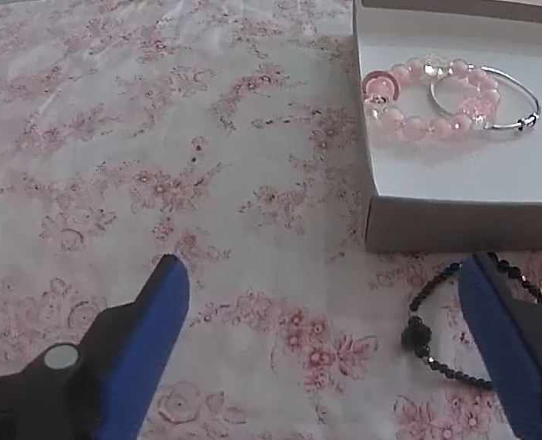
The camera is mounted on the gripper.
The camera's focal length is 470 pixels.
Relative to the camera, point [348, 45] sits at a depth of 31 centimetres.
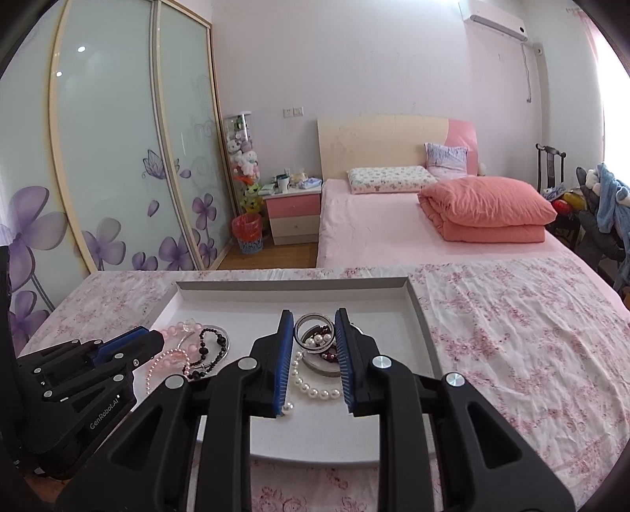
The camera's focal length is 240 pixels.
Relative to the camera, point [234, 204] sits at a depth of 225 centimetres.
